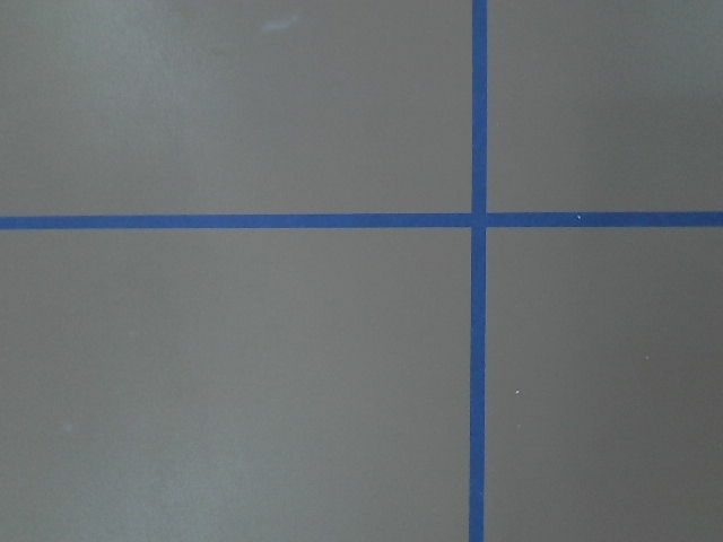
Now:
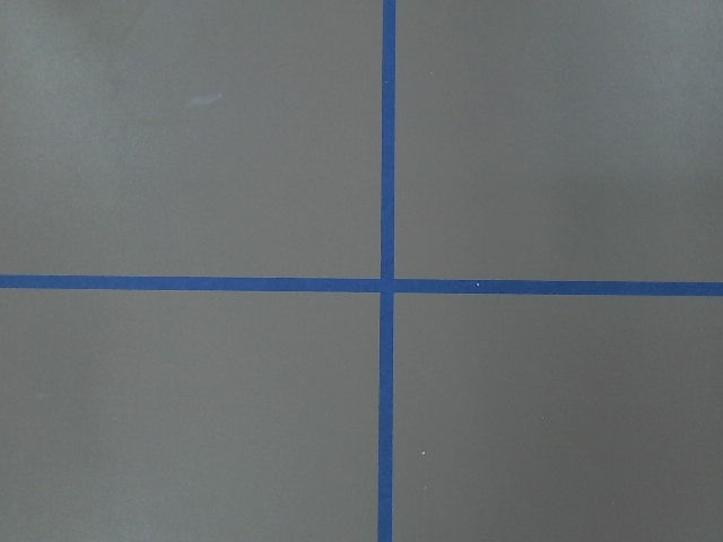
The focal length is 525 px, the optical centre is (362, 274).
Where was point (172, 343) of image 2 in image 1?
[258, 283]
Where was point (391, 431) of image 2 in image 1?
[483, 370]
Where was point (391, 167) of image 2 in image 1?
[483, 91]
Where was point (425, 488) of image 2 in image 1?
[518, 426]
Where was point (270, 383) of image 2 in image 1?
[358, 322]
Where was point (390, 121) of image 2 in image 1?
[482, 39]
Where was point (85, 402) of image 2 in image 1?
[176, 341]
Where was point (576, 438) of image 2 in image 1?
[681, 378]
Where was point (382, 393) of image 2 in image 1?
[474, 332]
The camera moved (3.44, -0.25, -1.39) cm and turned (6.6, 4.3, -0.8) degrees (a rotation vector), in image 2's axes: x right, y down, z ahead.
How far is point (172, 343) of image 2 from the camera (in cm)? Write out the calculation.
Match in image 1: (258, 283)
Lens distortion: small
Corrected for the turn = (258, 283) rotated by (-6.6, -4.3, 0.8) degrees = (215, 343)
Disparity in x = 215 − 172 = 43 px
Pixels from centre = 215 − 362 = -147 px
Depth = (focal length × move right − pixels from centre × move ahead) / disparity = (525 × 3.44 − (-147) × (-1.39)) / 43 = (1806 − 204.33) / 43 = 1601.67 / 43 = 37.2 cm
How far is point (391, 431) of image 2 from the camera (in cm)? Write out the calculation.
Match in image 1: (483, 370)
Lens distortion: small
Corrected for the turn = (483, 370) rotated by (-6.6, -4.3, 0.8) degrees = (443, 434)
Disparity in x = 443 − 391 = 52 px
Pixels from centre = 443 − 362 = 81 px
Depth = (focal length × move right − pixels from centre × move ahead) / disparity = (525 × 3.44 − 81 × (-1.39)) / 52 = (1806 − (-112.59)) / 52 = 1918.59 / 52 = 36.9 cm
